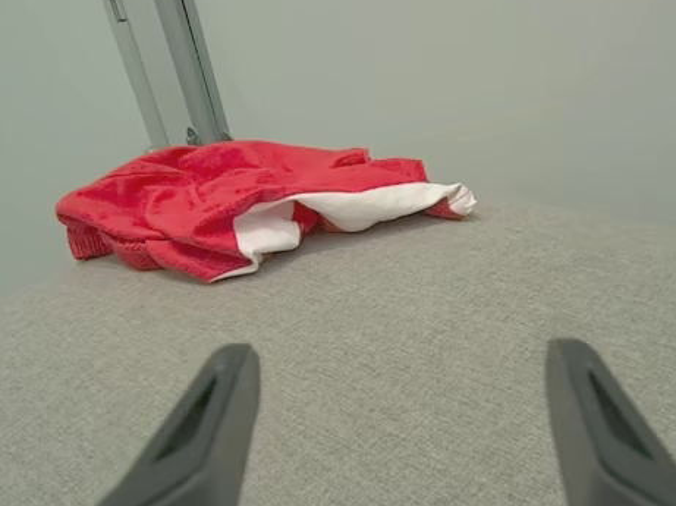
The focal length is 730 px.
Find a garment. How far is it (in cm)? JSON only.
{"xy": [280, 195], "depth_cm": 42.6}
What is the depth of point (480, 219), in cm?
46.3
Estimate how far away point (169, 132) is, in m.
1.13
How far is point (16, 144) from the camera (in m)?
0.97
